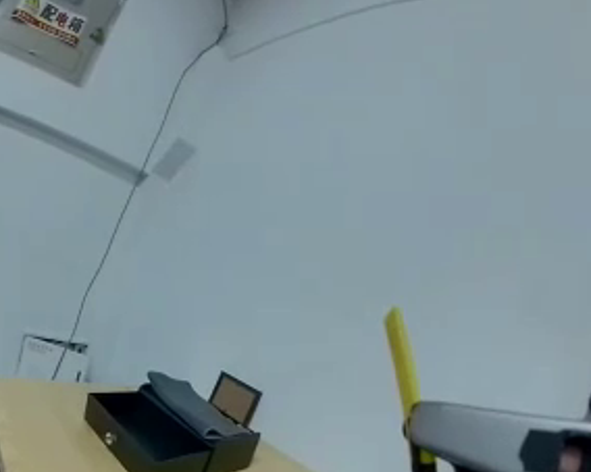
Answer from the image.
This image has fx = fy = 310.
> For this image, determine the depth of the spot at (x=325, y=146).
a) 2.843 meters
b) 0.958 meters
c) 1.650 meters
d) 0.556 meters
b
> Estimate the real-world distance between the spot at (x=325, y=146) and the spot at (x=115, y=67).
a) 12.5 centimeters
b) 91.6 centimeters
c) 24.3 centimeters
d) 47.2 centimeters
b
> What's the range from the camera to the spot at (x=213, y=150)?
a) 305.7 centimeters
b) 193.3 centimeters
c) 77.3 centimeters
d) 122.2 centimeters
d
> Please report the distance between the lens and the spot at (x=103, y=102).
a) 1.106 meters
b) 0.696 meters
a
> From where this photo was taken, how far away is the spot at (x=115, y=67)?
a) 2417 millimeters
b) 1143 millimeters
b
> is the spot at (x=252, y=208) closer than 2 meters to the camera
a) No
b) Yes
b
